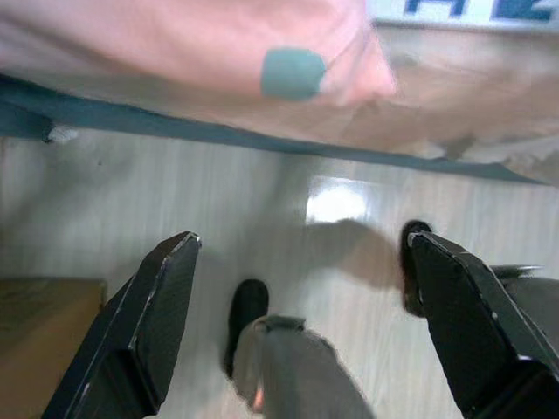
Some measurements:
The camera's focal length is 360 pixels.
- Tell me how far into the scene the floor near (131,201) sits, measured from the camera. Reply in plain English.
- The floor near (131,201) has a depth from the camera of 0.643 m.
- Point (436,119) or point (226,379): which one is nearer the camera? Reply in plain English.
- When point (436,119) and point (226,379) are compared by distance to the camera, the closer is point (436,119).
- How far away does point (173,246) sit from the point where this was shot? Reply in plain English.
- The camera sees point (173,246) at a depth of 0.093 m.
- What depth would a depth sensor at the camera report for point (58,158)? Reply in plain English.
- The distance from the camera to point (58,158) is 0.633 m.
- Hey, which is nearer the camera, point (187,161) or point (469,84)? Reply in plain English.
- Between point (187,161) and point (469,84), the one more in the foreground is point (469,84).
- Camera-to-point (404,340) range? Reply in plain English.
- Seen from the camera, point (404,340) lies at a depth of 0.733 m.
- What is the distance between the floor near (131,201) and point (187,161), measured point to point? Reply in plain English.
- The actual distance between the floor near (131,201) and point (187,161) is close to 0.124 m.
- Find the distance between point (173,246) and point (58,158). Reply in plain English.
- The actual distance between point (173,246) and point (58,158) is close to 0.663 m.
